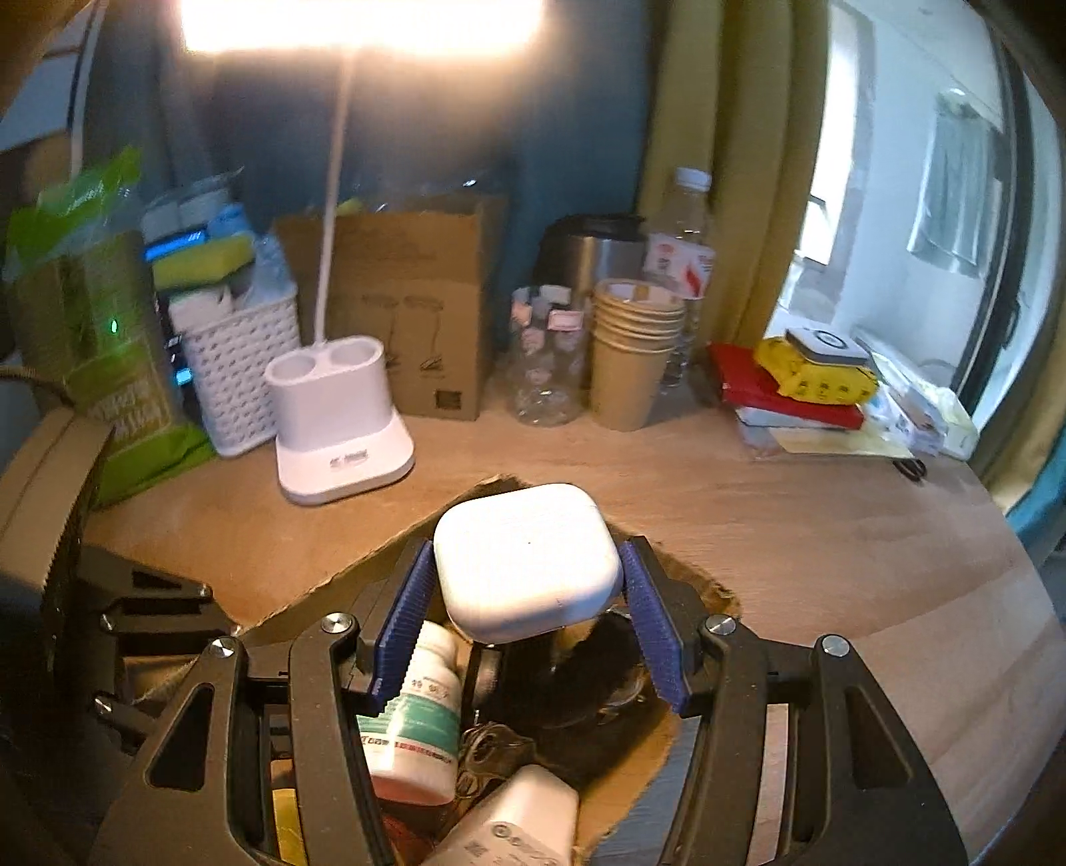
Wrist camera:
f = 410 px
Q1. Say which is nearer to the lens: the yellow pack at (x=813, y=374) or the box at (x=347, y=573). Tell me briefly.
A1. The box is closer to the camera.

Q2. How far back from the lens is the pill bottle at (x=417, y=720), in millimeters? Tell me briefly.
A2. Estimated at 115 mm.

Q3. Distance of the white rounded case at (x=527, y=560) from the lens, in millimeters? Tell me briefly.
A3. The depth is 107 mm.

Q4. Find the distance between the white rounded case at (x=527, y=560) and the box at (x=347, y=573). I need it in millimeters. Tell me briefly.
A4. That's roughly 80 mm.

